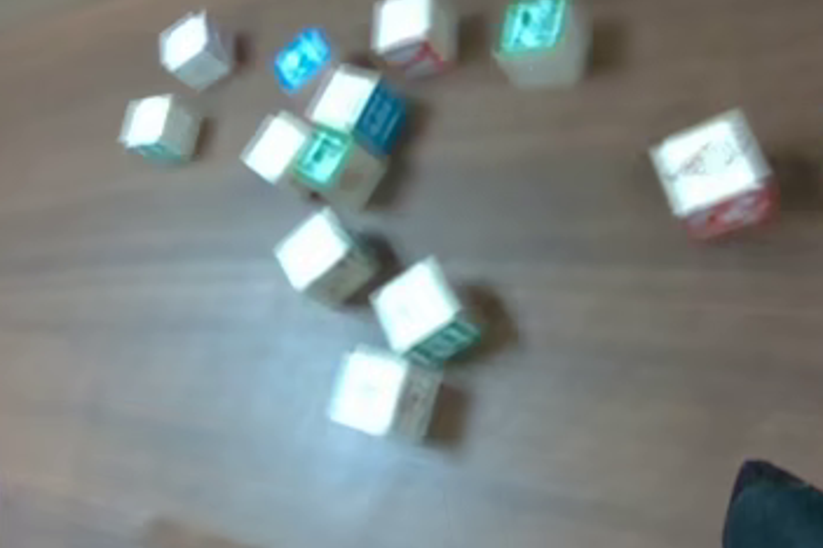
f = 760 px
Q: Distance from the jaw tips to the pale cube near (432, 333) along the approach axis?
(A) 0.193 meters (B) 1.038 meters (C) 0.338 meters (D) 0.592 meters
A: A
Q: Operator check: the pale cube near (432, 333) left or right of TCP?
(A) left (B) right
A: B
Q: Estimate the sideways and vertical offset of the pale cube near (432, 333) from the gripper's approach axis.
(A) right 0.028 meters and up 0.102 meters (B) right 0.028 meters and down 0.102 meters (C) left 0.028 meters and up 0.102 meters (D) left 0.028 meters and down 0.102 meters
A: B
